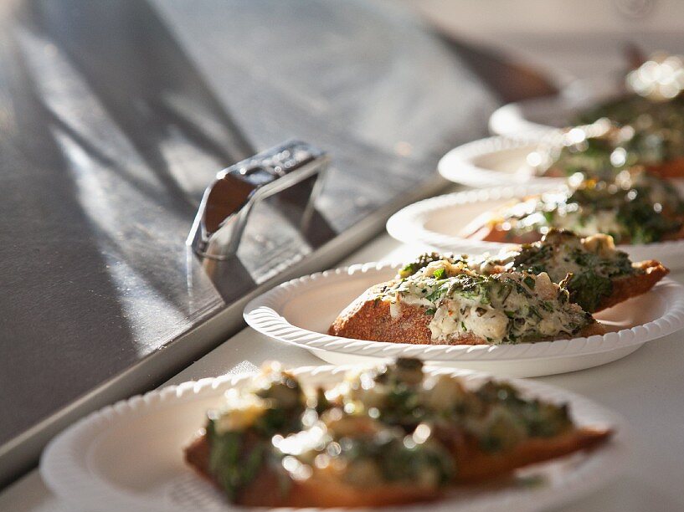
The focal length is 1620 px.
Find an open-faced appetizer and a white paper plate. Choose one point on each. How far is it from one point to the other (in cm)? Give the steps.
Open-faced appetizer: at (373, 439), depth: about 47.8 cm
White paper plate: at (187, 509), depth: about 46.9 cm
Gap in the image plane: about 5.7 cm
Depth gap = 47.8 - 46.9 = 0.9 cm
Distance = sqrt(gap in the image plane^2 + depth gap^2) = sqrt(5.7^2 + 0.9^2) = 5.8 cm
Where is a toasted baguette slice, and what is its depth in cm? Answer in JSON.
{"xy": [401, 326], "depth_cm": 61.7}
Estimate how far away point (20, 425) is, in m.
0.540
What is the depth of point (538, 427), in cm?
49.5
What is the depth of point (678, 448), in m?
0.553
